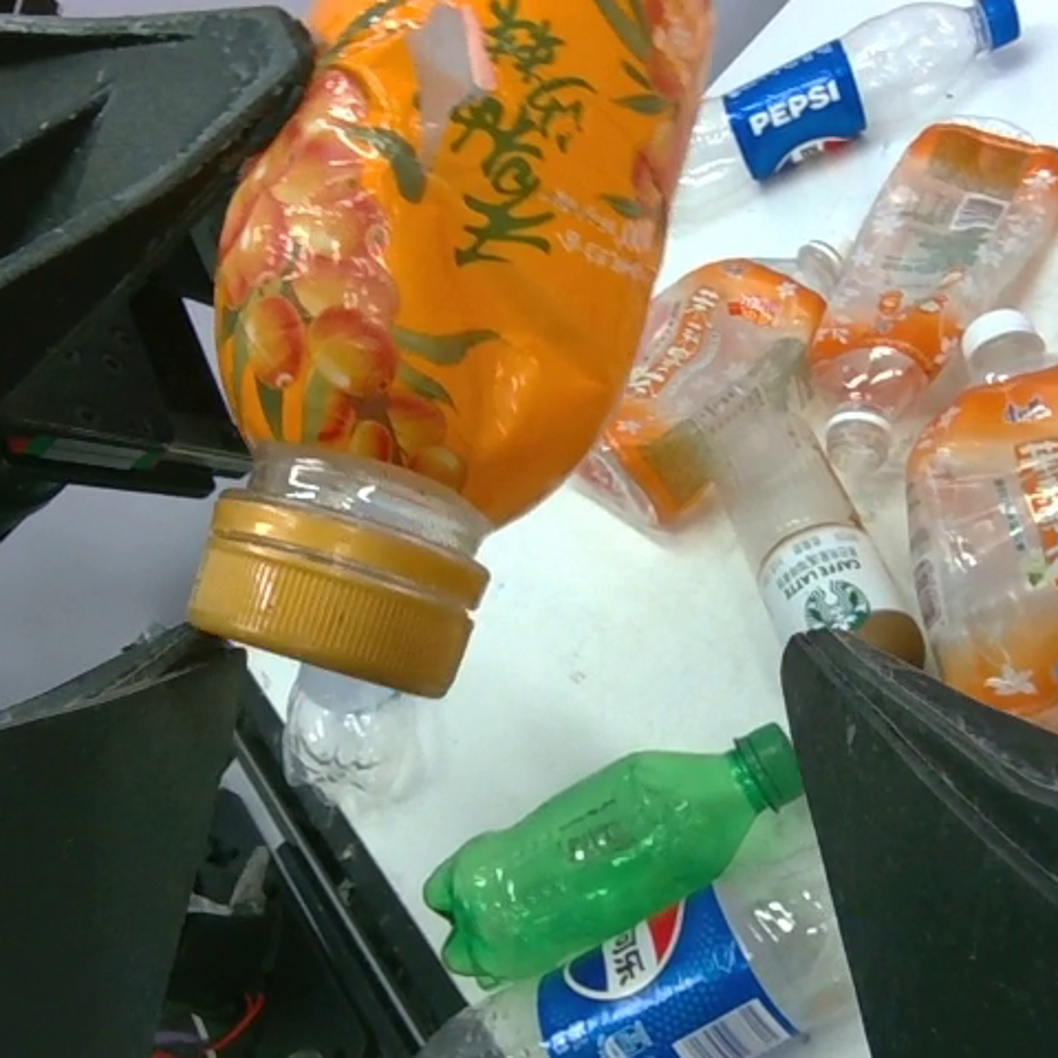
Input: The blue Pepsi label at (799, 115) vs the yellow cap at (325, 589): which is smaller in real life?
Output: the yellow cap
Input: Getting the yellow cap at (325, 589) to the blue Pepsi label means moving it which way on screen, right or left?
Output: right
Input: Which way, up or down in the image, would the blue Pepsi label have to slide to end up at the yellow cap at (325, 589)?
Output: down
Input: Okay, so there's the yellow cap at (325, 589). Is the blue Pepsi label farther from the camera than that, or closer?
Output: farther
